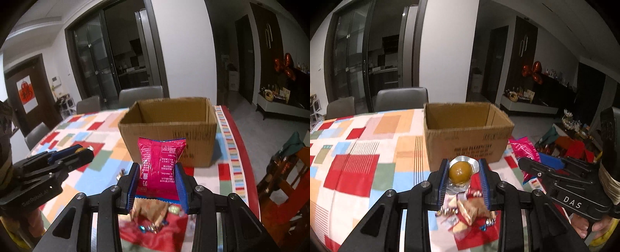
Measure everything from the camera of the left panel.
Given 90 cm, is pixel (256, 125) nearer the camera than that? No.
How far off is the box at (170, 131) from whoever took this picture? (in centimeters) The depth is 25.4 cm.
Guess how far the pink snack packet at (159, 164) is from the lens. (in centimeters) The depth is 11.0 cm.
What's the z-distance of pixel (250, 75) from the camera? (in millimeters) It's about 1871 mm away.
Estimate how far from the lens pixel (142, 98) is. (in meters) 0.793 m from the camera.
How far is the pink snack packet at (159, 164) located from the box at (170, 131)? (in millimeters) About 151 mm.
